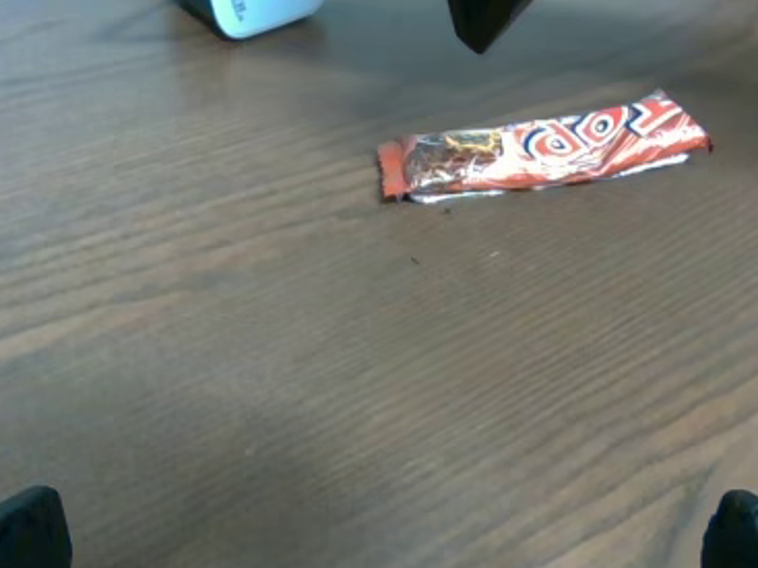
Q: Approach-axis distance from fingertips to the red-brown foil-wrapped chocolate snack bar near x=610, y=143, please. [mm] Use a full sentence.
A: Looking down the gripper's axis, the fingertips are behind the red-brown foil-wrapped chocolate snack bar near x=610, y=143 by 277 mm.
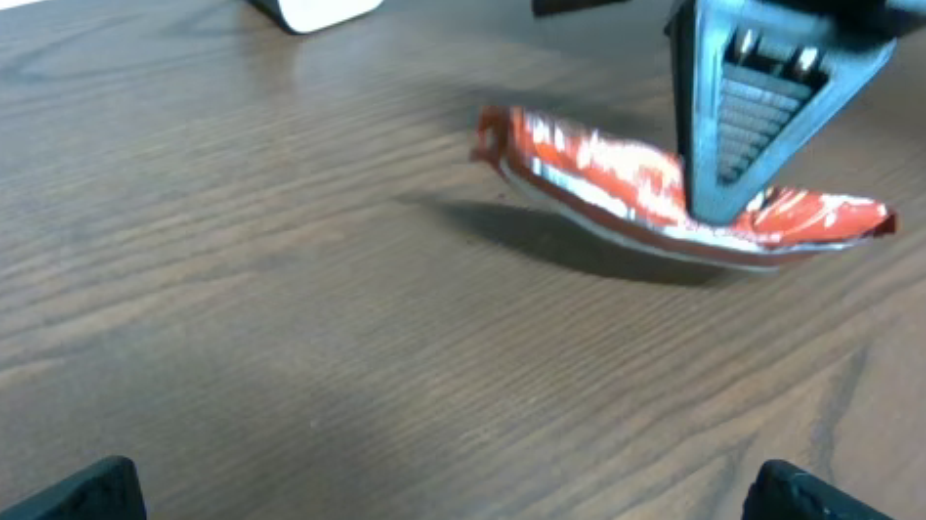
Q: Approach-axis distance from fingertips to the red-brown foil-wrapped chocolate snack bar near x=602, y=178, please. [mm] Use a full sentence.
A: Looking down the gripper's axis, the fingertips are behind the red-brown foil-wrapped chocolate snack bar near x=602, y=178 by 150 mm.
